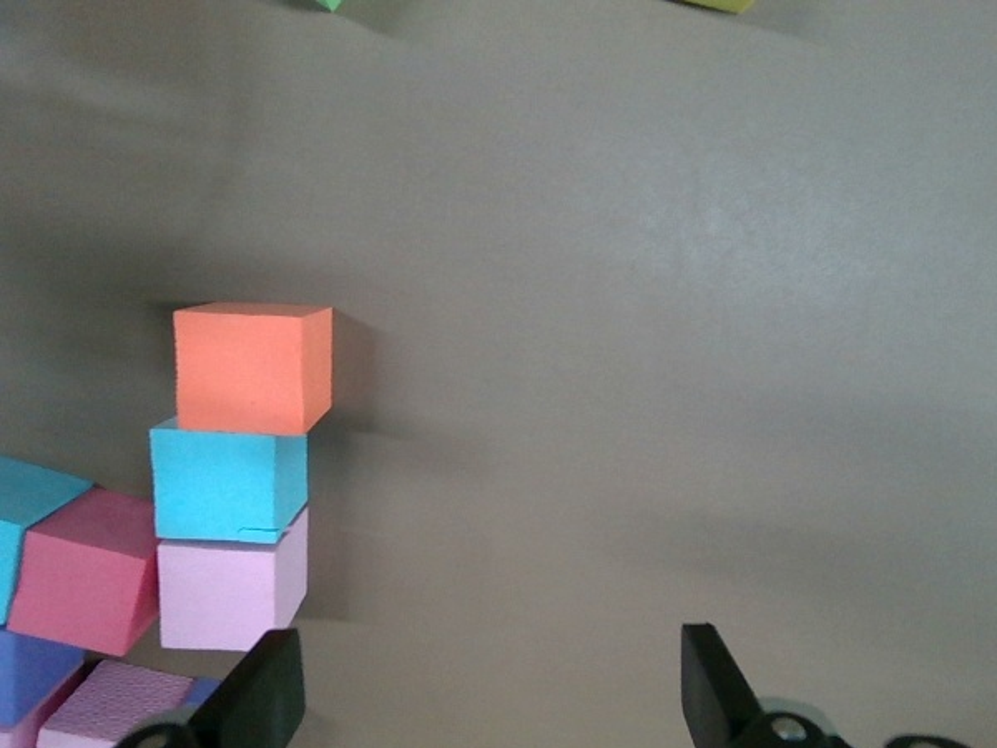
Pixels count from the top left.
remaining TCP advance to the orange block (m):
0.16
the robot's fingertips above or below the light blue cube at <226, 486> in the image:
below
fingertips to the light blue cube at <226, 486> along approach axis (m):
0.16
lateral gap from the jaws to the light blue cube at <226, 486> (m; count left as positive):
0.14
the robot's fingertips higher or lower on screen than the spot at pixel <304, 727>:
higher
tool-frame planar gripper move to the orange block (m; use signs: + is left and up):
0.13, 0.06
